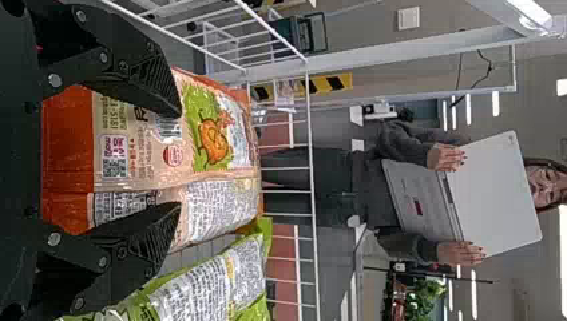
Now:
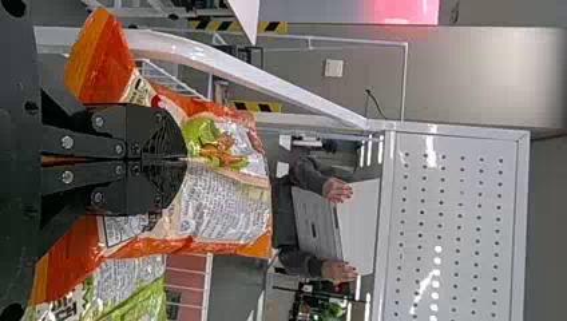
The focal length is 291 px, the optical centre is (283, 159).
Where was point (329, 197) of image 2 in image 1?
[438, 167]
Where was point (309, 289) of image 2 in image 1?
[402, 268]
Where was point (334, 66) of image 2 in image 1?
[409, 15]
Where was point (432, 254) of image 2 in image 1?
out of view
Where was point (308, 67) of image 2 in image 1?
[378, 23]
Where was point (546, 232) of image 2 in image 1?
out of view
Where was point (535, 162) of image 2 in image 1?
out of view
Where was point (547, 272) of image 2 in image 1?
out of view
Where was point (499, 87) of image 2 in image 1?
out of view
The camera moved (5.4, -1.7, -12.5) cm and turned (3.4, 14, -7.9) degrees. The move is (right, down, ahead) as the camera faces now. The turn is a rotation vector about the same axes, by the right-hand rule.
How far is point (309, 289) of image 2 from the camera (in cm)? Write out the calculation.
Same point in image 1: (402, 268)
Lens distortion: small
Without the rotation = (402, 268) rotated by (-3.4, -14, 7.9) degrees = (311, 291)
Shift in x = 311 - 309 = 2 px, too small to triangulate
Estimated depth ≈ 708.8 cm
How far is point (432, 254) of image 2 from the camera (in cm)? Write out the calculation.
Same point in image 1: out of view, so can't triangulate
Estimated depth ≈ 40.3 cm
